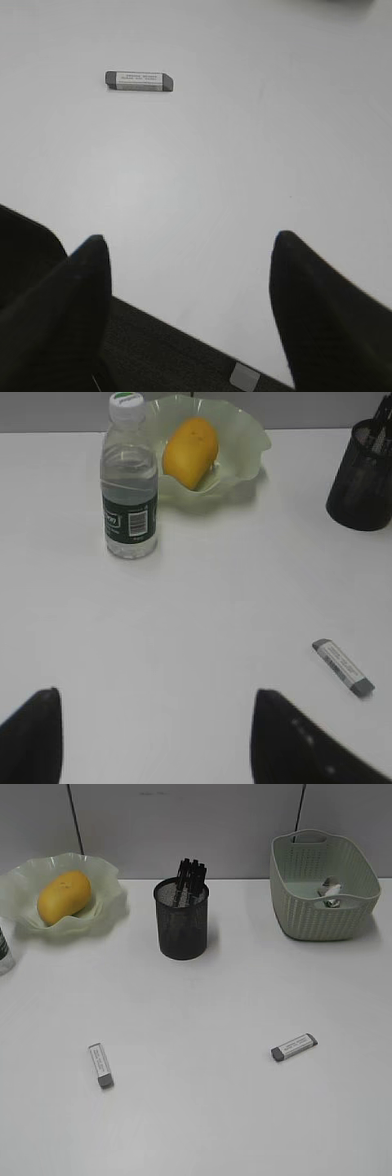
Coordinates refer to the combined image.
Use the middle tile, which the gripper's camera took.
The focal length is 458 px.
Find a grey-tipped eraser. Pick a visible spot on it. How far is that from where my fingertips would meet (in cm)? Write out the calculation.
Where the fingertips would meet: pixel (155, 735), depth: about 12.0 cm
Grey-tipped eraser: pixel (343, 669), depth: about 41.6 cm
Forward = object depth - fingertip depth = 41.6 - 12.0 = 29.6 cm
Right of the fingertips: about 17.6 cm
Down from the fingertips: about 2.7 cm
Total distance = sqrt(forward^2 + right^2 + down^2) = sqrt(29.6^2 + 17.6^2 + 2.7^2) = 34.5 cm
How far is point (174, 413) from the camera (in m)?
0.663
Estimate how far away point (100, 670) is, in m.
0.422
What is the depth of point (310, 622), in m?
0.462
